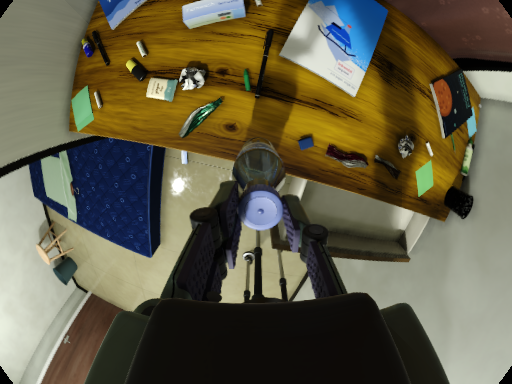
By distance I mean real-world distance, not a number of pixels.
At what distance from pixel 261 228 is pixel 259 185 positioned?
3.4cm

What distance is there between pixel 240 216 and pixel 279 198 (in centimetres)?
3.2

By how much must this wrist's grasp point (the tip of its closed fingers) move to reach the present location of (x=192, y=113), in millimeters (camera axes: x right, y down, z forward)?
(-121, -163, 179)

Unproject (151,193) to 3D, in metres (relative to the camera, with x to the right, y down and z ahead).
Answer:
(-0.650, 0.009, 1.036)

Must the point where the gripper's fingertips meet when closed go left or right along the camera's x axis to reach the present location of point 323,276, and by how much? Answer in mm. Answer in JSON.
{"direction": "right", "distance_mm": 24}

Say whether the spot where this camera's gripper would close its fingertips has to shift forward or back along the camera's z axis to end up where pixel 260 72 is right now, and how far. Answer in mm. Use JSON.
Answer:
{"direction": "forward", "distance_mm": 150}

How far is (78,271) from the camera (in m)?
1.705

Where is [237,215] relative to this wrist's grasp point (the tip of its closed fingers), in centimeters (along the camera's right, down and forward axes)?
(-1.8, 0.0, 1.2)

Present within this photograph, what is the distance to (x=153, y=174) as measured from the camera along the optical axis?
100.4cm

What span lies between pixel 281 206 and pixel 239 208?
0.102 feet

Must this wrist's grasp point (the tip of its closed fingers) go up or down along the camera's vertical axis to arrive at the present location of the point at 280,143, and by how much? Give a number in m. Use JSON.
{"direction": "up", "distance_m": 0.109}

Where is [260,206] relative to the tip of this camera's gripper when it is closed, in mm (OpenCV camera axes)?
(0, -7, 5)

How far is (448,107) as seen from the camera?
0.268 metres

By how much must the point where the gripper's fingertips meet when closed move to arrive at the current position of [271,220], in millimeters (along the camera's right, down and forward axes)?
(8, 4, 9)

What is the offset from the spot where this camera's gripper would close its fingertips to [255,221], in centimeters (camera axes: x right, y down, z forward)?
(-0.4, 0.4, 1.0)

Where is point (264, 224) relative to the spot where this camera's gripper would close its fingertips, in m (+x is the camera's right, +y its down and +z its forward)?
(0.003, 0.007, 0.011)

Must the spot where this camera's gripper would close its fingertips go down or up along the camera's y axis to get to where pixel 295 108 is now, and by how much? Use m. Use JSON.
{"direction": "up", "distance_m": 0.171}

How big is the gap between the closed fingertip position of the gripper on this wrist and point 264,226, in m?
0.015

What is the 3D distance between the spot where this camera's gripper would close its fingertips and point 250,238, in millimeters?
1254

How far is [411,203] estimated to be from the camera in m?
0.389
